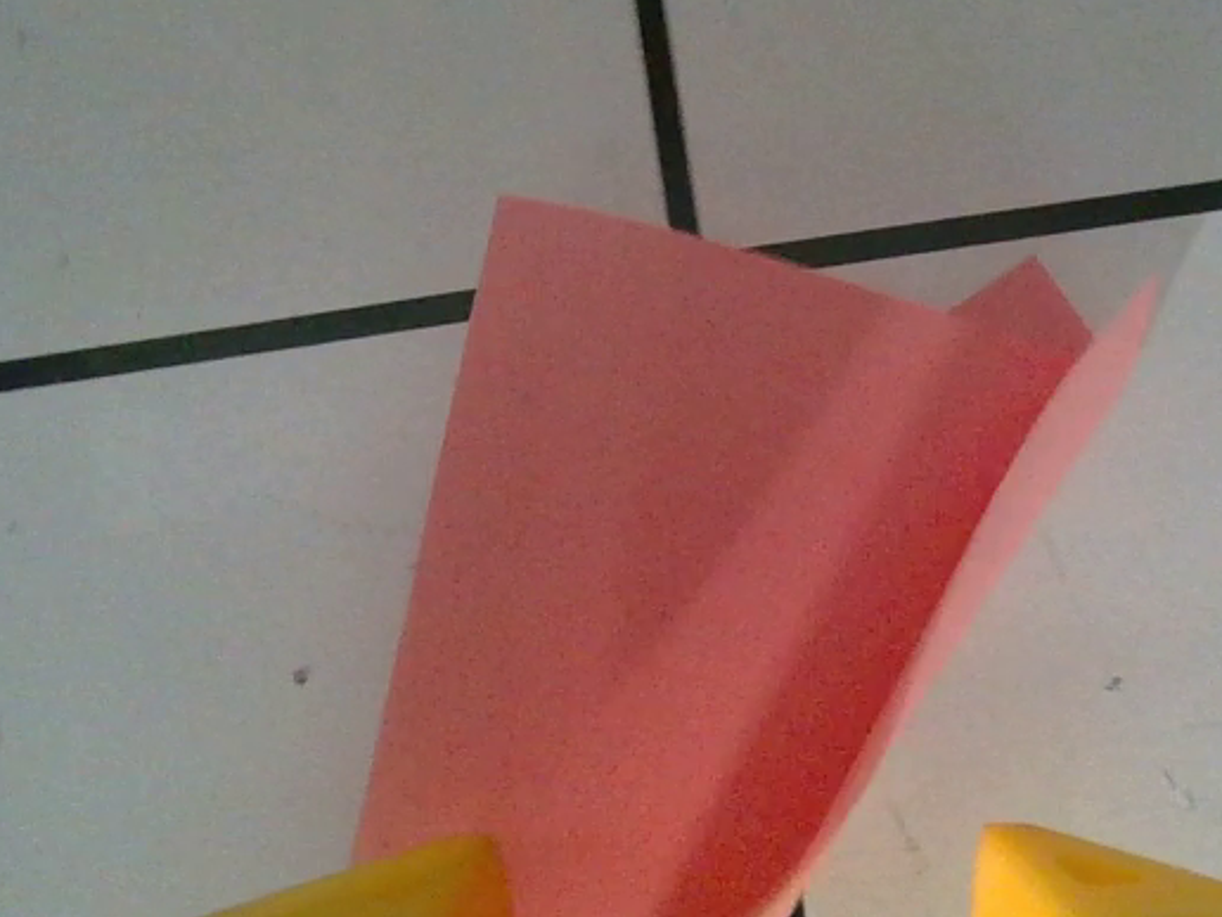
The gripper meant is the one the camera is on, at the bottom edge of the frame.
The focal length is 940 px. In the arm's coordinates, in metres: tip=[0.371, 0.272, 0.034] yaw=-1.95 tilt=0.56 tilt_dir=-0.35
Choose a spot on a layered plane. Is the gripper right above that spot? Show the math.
Layered plane: at (716, 598)
Going straight down, the gripper lands at: (736, 840)
Error right in the picture ≈ -0.002 m
Error up in the picture ≈ 0.029 m
Picture right, in the arm's axes = (cos(yaw), sin(yaw)) = (cos(-1.95), sin(-1.95)) = (-0.370, -0.929)
Picture up, in the arm's axes = (-sin(yaw), cos(yaw)) = (0.929, -0.370)
Move = error right × picture right + error up × picture up = -0.002 × (-0.370, -0.929) + 0.029 × (0.929, -0.370) = (0.028, -0.009) m
Target = tip + move = (0.371, 0.272) + (0.028, -0.009) = (0.399, 0.263) m
Length of the move = √(0.028² + (-0.009)²) = 0.029 m
Lined up (within 0.02 m)? 0.029 ≥ 0.02, so no
